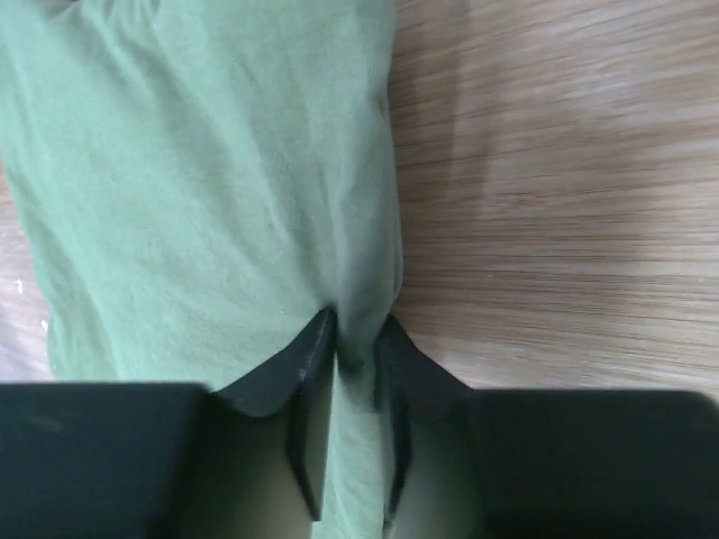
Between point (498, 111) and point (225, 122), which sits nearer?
point (498, 111)

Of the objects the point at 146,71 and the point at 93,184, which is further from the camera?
the point at 93,184

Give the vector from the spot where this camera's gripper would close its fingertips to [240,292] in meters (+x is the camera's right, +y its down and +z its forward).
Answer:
(-0.044, -0.009, 0.022)

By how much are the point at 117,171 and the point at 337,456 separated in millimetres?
159

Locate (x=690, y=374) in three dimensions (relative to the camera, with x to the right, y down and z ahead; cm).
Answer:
(7.8, 2.5, 10.3)

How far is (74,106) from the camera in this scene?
206 millimetres

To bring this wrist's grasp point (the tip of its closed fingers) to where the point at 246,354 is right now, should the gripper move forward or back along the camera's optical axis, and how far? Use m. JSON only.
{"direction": "forward", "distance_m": 0.032}

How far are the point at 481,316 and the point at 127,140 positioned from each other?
6.43 inches

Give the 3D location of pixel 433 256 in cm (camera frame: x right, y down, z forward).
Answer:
(2.1, -0.4, 13.1)

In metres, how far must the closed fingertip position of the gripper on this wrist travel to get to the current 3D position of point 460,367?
0.038

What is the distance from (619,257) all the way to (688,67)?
4.0cm

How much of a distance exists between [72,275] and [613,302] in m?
0.284

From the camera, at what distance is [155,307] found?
0.212 m

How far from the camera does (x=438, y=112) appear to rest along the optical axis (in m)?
0.113

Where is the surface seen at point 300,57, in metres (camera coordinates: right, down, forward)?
(-0.017, -0.060, 0.125)

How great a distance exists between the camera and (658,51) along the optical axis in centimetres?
8.4

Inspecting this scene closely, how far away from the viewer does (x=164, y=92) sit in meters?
0.164

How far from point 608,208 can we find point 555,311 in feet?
0.100

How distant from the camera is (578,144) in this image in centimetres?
9.8

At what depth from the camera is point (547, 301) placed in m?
0.116

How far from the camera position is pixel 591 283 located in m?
0.108

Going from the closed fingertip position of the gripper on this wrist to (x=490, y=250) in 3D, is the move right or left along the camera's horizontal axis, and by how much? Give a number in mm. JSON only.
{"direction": "right", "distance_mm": 38}

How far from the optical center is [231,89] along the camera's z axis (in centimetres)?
14.2

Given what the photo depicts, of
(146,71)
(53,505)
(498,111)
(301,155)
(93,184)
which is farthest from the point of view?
(93,184)

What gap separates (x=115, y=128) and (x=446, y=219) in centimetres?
15.5

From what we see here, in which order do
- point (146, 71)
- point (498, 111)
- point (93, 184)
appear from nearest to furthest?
point (498, 111), point (146, 71), point (93, 184)

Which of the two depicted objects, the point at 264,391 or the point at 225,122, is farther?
the point at 225,122
